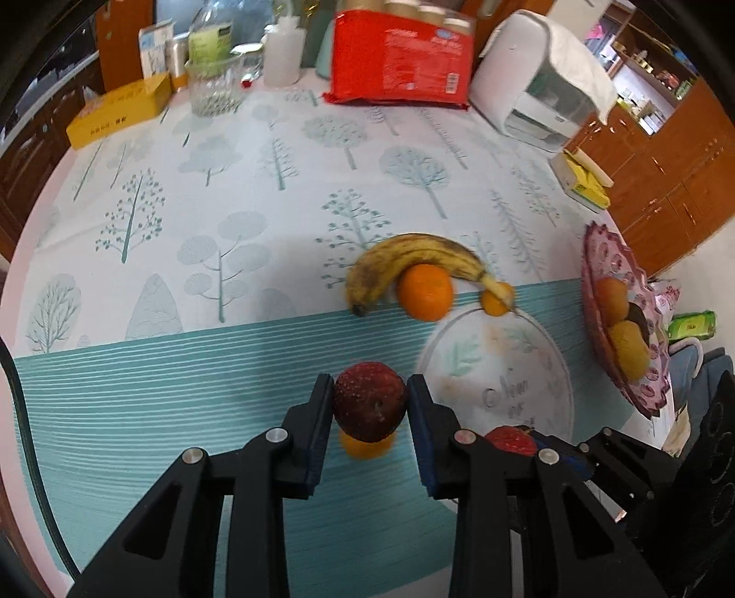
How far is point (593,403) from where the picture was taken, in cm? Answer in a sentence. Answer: Point (593,403) lies at roughly 24.6 centimetres from the camera.
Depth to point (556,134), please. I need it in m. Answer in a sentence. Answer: The camera is separated from point (556,134) by 0.427 metres.
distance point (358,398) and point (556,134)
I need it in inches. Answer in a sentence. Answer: Going straight from point (358,398) to point (556,134) covers 26.9 inches.
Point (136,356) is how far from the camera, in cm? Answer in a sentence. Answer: Measured from the camera, point (136,356) is 15.8 centimetres away.
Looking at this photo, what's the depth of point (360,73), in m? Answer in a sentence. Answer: The camera is separated from point (360,73) by 0.291 metres.
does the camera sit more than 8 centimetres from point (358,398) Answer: yes
